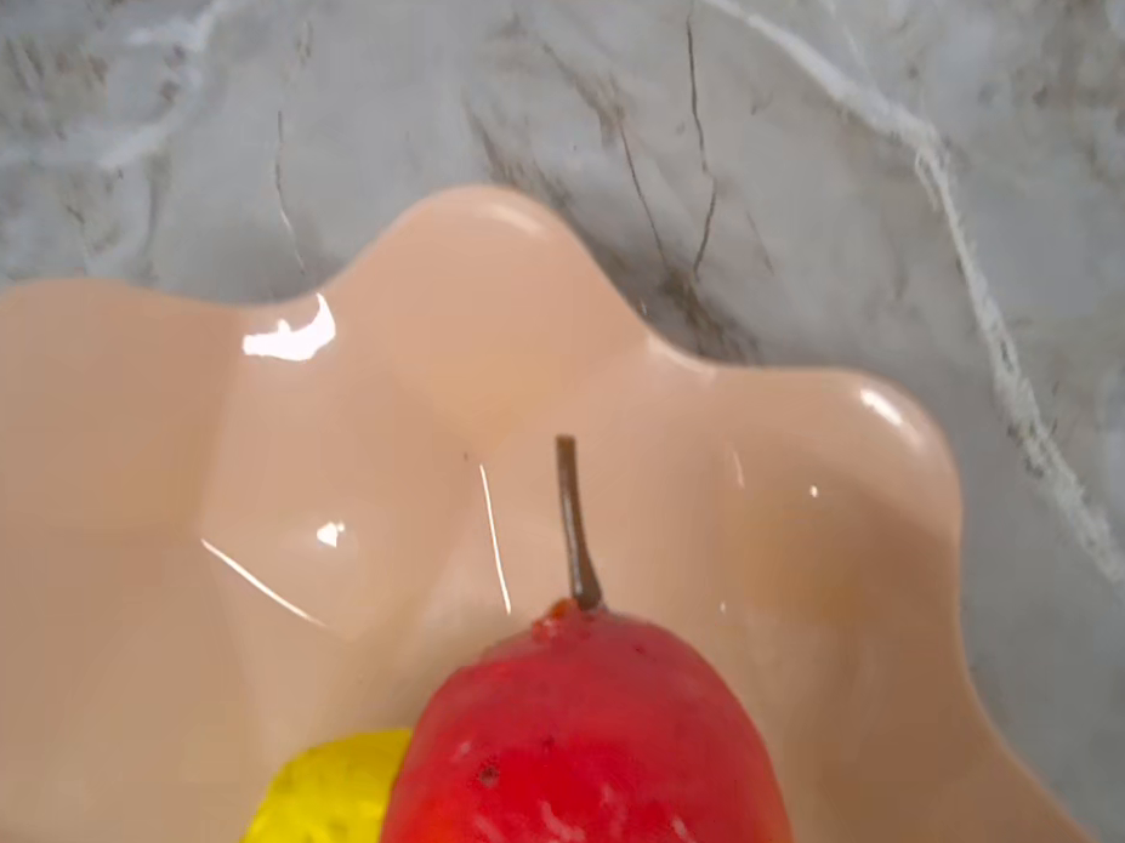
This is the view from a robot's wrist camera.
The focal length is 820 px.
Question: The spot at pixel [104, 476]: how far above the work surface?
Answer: approximately 4.3 centimeters

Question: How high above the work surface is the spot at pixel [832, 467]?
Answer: approximately 5.8 centimeters

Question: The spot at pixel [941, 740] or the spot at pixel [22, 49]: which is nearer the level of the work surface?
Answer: the spot at pixel [22, 49]

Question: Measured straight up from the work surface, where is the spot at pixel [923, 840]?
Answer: approximately 4.6 centimeters

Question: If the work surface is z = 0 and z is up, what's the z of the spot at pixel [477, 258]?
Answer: approximately 6.1 centimeters

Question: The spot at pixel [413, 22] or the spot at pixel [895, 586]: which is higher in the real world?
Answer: the spot at pixel [895, 586]

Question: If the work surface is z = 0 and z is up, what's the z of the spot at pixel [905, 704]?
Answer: approximately 4.7 centimeters

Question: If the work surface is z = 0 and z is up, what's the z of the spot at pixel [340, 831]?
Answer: approximately 6.7 centimeters

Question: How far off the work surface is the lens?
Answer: approximately 21.0 centimeters

